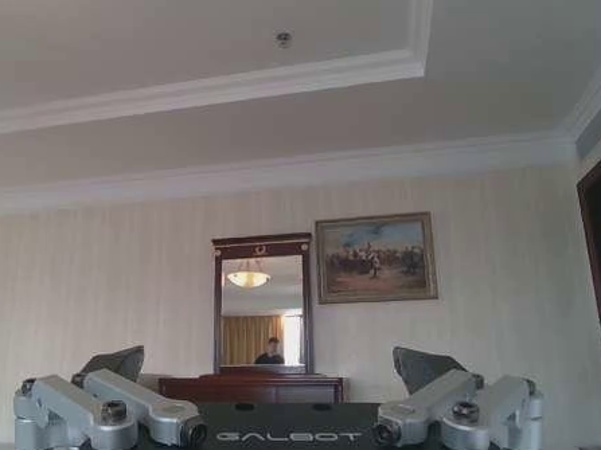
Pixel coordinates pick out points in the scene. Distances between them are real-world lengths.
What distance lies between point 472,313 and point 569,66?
159.3 cm

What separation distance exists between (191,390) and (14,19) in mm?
2333

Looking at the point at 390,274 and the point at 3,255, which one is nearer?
the point at 390,274

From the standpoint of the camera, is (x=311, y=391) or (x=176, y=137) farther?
(x=176, y=137)

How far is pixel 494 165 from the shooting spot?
12.656 ft

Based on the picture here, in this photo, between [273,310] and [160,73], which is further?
[273,310]

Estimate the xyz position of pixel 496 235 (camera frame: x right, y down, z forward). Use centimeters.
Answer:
(132.1, 7.5, 372.0)

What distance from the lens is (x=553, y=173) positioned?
12.399 feet

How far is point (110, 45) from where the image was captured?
9.170 ft

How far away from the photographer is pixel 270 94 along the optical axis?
315.4 cm

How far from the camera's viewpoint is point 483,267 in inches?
144.58

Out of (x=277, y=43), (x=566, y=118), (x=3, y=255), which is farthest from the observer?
(x=3, y=255)

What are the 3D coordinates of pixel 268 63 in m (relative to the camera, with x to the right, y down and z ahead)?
(-0.189, -0.932, 3.060)

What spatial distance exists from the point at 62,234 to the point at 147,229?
2.537ft

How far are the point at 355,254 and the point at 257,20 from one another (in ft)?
5.882

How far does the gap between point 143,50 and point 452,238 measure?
93.06 inches

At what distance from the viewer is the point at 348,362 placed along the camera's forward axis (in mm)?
3624

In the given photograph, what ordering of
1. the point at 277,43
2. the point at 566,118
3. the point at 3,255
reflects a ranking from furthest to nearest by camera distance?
the point at 3,255, the point at 566,118, the point at 277,43

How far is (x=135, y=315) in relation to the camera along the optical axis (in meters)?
3.953

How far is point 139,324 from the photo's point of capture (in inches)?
154.54

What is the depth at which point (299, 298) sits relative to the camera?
376.5 centimetres

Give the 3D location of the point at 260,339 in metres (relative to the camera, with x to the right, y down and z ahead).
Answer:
(-0.288, 0.813, 3.728)

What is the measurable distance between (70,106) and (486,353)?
123.98 inches
